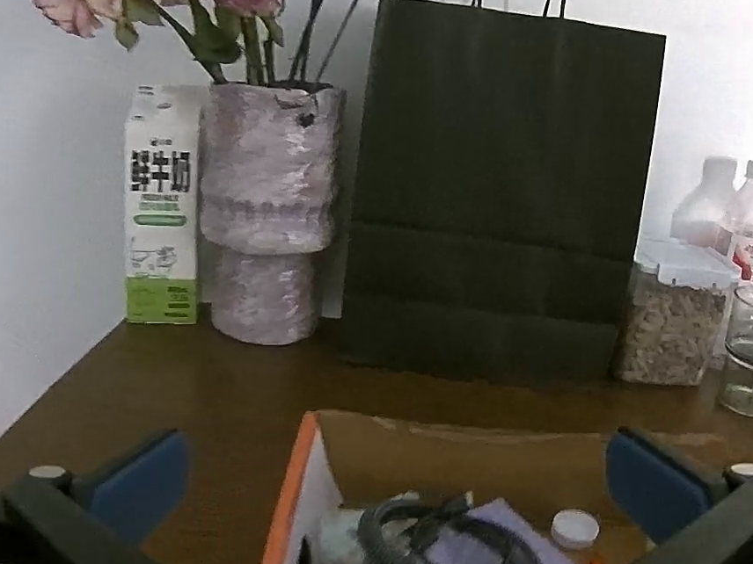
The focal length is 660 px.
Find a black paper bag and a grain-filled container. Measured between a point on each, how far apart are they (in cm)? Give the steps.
Black paper bag: at (508, 132), depth: about 55.1 cm
Grain-filled container: at (679, 290), depth: about 57.7 cm
Gap in the image plane: about 21.7 cm
Depth gap = 57.7 - 55.1 = 2.6 cm
Straight-line distance = sqrt(gap in the image plane^2 + depth gap^2) = sqrt(21.7^2 + 2.6^2) = 21.9 cm
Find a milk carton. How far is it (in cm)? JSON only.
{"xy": [162, 127], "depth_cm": 58.2}
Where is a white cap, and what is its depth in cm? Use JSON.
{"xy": [572, 528], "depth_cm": 38.0}
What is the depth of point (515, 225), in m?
0.569
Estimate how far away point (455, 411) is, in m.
0.545
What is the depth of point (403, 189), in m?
0.570
